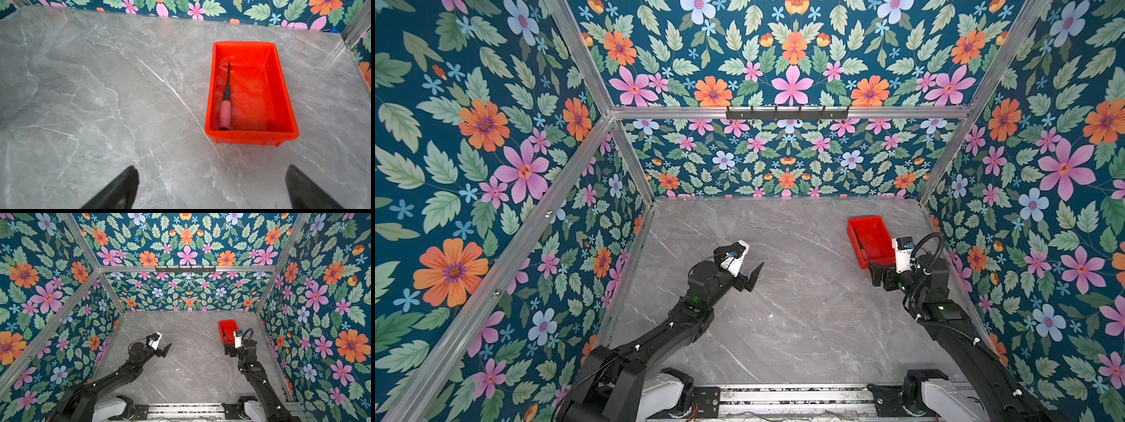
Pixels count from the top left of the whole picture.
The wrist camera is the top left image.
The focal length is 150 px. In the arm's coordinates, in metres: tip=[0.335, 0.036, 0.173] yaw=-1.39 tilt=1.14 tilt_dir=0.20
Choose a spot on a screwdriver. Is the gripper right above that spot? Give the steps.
Screwdriver: pixel (226, 106)
Going straight down, the gripper lands at: (207, 199)
Gap right in the image ≈ 0.036 m
Gap up in the image ≈ 0.130 m
Image right, in the arm's axes = (cos(yaw), sin(yaw)) = (cos(-1.39), sin(-1.39)) = (0.180, -0.984)
Image up, in the arm's axes = (-sin(yaw), cos(yaw)) = (0.984, 0.180)
Move = gap right × image right + gap up × image up = 0.036 × (0.180, -0.984) + 0.130 × (0.984, 0.180) = (0.134, -0.012) m
Goal = tip + move = (0.335, 0.036) + (0.134, -0.012) = (0.469, 0.024) m
Distance to move = √(0.134² + (-0.012)²) = 0.135 m
Lined up (within 0.02 m)? 0.135 ≥ 0.02, so no
